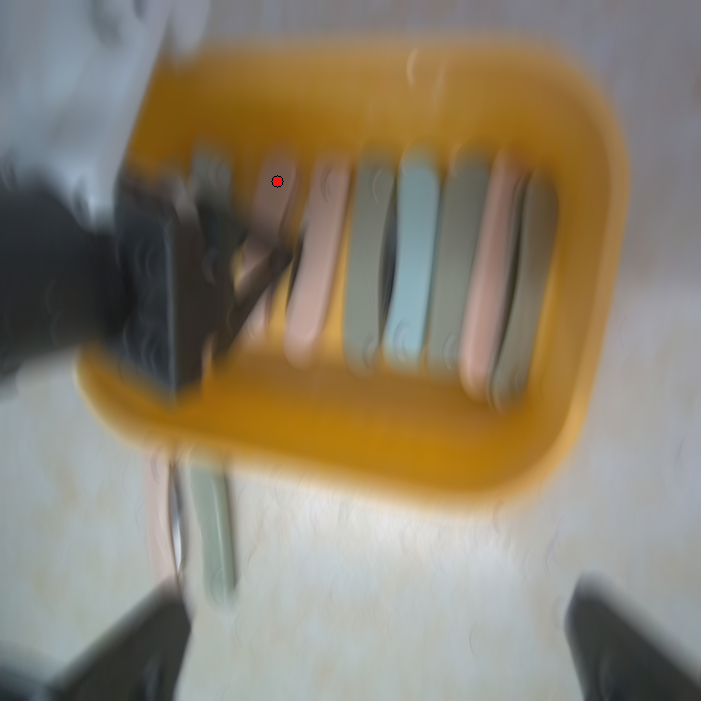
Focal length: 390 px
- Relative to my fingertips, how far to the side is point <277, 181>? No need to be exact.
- 60 mm to the left.
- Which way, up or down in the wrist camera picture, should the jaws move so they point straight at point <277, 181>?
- Up.
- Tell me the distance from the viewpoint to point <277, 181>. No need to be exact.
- 215 mm.
